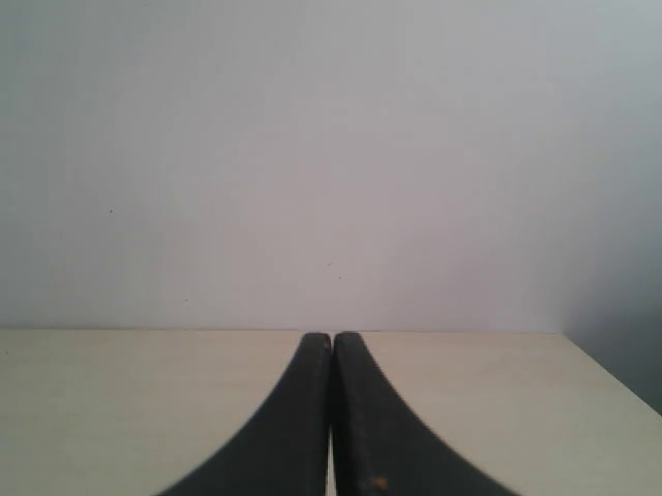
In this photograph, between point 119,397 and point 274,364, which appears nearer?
point 119,397

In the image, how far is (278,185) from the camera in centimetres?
64.2

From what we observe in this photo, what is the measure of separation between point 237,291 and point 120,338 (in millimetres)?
159

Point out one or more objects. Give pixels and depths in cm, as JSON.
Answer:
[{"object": "table", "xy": [123, 404], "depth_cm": 52.8}]

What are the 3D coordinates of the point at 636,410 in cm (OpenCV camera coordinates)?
(34.1, 20.3, 57.2)

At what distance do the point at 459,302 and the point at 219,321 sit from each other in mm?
336

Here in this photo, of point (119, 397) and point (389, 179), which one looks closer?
point (119, 397)

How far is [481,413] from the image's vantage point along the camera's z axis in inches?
21.50

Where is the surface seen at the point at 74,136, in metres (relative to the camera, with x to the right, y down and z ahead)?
(-0.299, -0.107, 0.605)

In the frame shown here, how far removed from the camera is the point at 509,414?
0.55 meters

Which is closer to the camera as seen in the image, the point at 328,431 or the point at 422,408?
the point at 328,431

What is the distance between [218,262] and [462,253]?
1.077ft

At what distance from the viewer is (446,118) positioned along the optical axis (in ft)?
2.07

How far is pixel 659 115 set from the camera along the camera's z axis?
653mm

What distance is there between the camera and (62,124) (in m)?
0.60

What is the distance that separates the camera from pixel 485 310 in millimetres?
729

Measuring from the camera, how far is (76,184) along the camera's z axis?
0.62 meters

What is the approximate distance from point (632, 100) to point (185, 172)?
1.846ft
